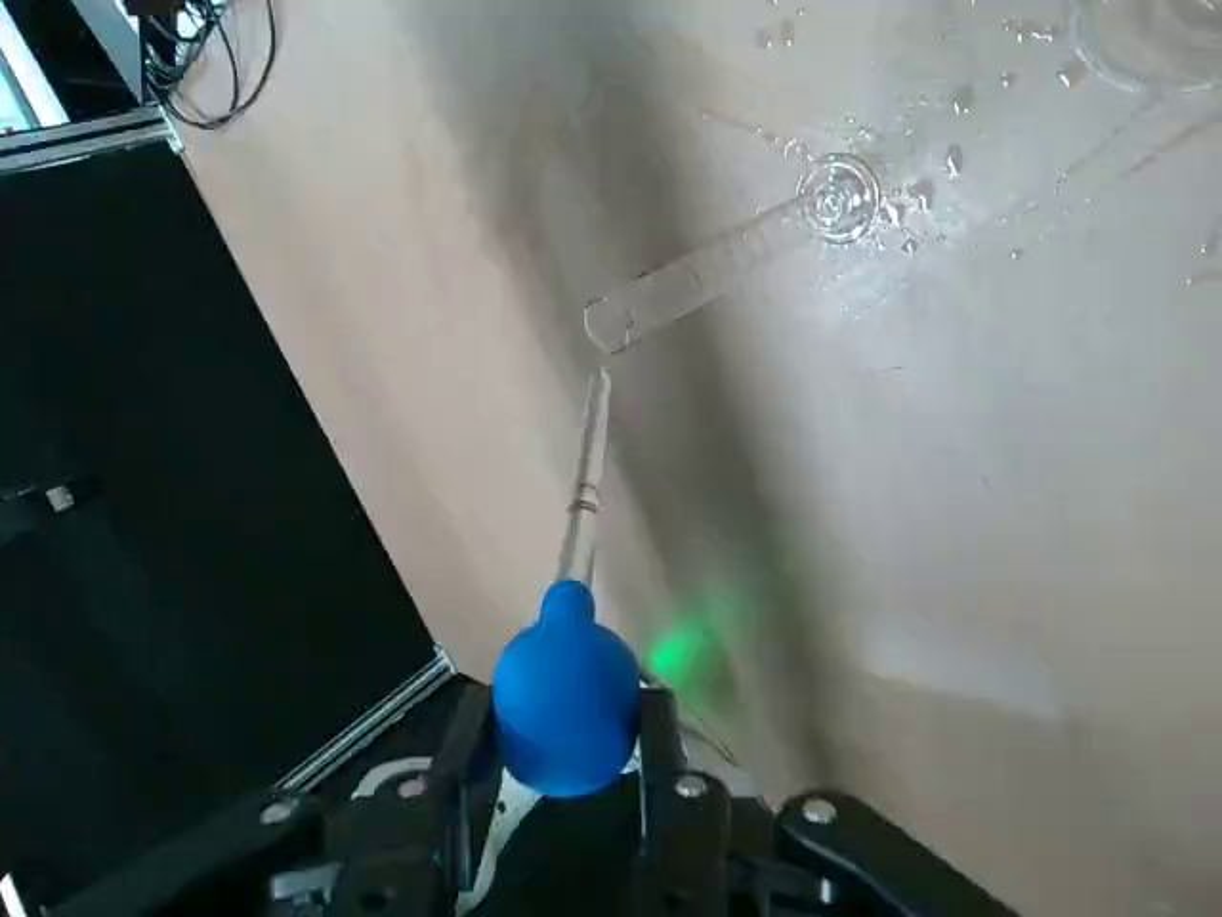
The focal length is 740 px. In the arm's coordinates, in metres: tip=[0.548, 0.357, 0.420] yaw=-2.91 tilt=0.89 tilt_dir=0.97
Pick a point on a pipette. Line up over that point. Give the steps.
Pipette: pixel (573, 640)
Spot straight below the gripper: (1122, 199)
Error right in the image ≈ -0.002 m
Error up in the image ≈ 0.022 m, after correcting for the viewing angle (in raw pixels, the point is below the landing spot)
Image right, in the arm's axes = (cos(yaw), sin(yaw)) = (cos(-2.91), sin(-2.91)) = (-0.973, -0.230)
Image up, in the arm's axes = (-sin(yaw), cos(yaw)) = (0.230, -0.973)
Move = error right · image right + error up · image up = -0.002 · (-0.973, -0.230) + 0.022 · (0.230, -0.973) = (0.007, -0.021) m
Target = tip + move = (0.548, 0.357) + (0.007, -0.021) = (0.555, 0.336) m
Distance to move = √(0.007² + (-0.021)²) = 0.022 m
Lined up to begin with (within 0.02 m)? 0.022 ≥ 0.02, so no
